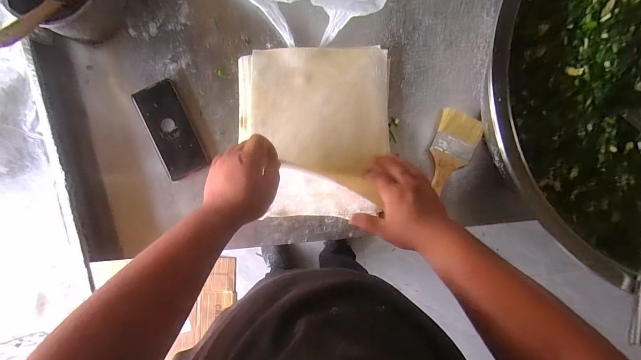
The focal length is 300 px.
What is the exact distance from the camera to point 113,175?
0.51 m

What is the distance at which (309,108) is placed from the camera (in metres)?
0.51

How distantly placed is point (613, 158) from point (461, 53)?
0.27 meters

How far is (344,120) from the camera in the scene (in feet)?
1.68

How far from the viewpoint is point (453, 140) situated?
1.702ft

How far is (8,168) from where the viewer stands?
1.646 ft

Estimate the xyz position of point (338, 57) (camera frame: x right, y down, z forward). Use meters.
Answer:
(0.029, -0.203, 0.507)

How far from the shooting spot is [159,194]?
510 mm

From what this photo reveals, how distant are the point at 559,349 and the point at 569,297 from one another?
122.3cm

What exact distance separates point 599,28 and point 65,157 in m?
0.80

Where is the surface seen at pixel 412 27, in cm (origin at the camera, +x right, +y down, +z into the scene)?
(15.9, -26.4, 53.1)

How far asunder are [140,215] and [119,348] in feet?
0.98

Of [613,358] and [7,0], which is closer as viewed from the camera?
[613,358]

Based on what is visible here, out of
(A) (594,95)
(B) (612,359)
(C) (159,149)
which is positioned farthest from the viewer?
(C) (159,149)

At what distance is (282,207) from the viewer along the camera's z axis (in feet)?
1.67

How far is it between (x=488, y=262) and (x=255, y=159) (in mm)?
304

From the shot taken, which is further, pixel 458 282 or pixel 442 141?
pixel 442 141

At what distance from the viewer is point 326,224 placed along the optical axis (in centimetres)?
52.7

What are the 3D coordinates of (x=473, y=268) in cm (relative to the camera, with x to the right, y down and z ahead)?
(17.9, 10.4, 36.1)

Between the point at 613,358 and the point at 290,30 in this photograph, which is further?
the point at 290,30

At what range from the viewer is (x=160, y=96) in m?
0.51

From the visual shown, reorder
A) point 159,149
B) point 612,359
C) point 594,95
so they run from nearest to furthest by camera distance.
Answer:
point 612,359, point 594,95, point 159,149

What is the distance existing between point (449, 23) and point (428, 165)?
0.25 m
